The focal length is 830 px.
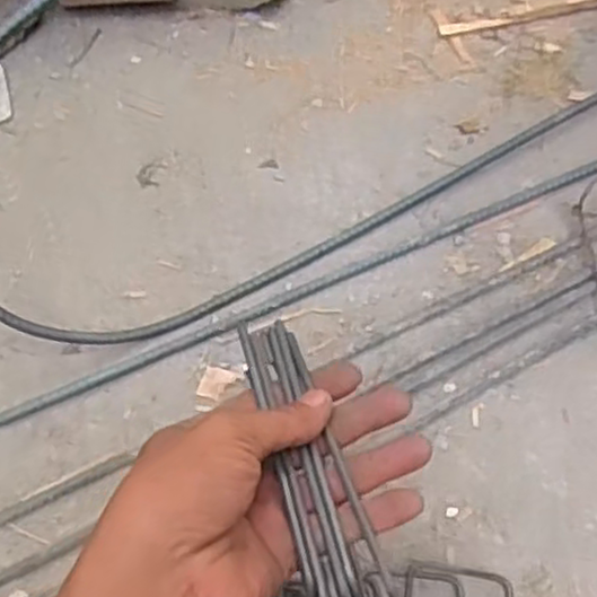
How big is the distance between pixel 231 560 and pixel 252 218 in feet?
1.409

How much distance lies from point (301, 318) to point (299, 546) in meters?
0.318

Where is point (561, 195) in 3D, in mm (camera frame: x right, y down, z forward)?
(225, -88, 720)

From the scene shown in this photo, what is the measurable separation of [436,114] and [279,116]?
0.477 feet

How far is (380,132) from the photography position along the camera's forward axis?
30.13 inches

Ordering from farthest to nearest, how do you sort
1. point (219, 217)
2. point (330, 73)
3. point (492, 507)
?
point (330, 73) → point (219, 217) → point (492, 507)

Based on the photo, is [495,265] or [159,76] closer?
[495,265]

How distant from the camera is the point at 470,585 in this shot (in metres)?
0.551

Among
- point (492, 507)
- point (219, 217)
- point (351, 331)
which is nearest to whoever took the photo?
point (492, 507)

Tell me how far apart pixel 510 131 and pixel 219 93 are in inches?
10.76

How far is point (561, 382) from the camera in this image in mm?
630

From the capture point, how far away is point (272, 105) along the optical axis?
0.782m

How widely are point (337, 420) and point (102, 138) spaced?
484 millimetres

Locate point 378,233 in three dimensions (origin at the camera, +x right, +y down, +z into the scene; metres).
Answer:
(0.067, -0.055, 0.703)

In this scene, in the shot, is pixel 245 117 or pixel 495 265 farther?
pixel 245 117

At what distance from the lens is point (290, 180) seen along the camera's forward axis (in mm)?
734

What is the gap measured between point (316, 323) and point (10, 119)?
0.372 metres

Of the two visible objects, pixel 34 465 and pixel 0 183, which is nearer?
pixel 34 465

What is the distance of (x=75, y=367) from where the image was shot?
2.116 ft

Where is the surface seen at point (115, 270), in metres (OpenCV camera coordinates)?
(-0.153, -0.024, 0.693)

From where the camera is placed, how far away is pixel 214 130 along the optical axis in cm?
77.1

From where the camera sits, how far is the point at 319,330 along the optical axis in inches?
25.76

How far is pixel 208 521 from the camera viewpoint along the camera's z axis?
30.9 centimetres
